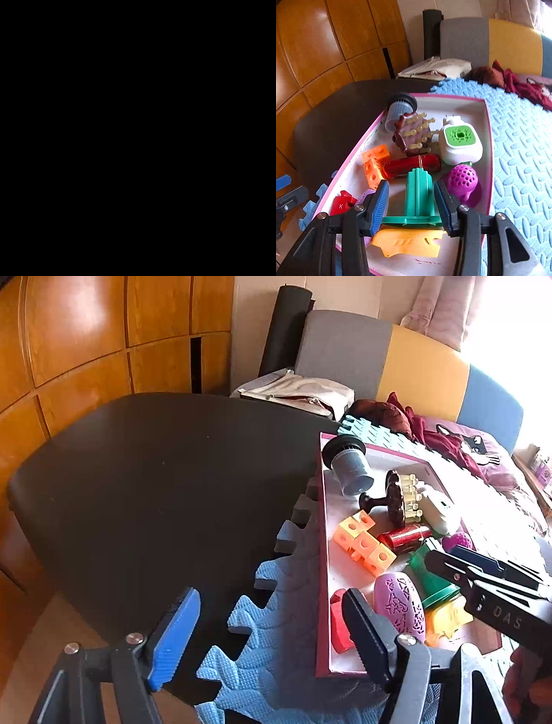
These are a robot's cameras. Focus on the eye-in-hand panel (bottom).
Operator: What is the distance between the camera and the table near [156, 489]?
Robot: 27.7 cm.
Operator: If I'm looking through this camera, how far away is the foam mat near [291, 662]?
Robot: 13.8 cm.
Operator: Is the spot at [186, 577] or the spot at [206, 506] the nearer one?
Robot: The spot at [186, 577].
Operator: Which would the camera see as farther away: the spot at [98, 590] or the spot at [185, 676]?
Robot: The spot at [98, 590].
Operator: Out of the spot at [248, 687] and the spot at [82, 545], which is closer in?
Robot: The spot at [248, 687].
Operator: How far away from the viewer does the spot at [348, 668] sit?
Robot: 13.3 cm.
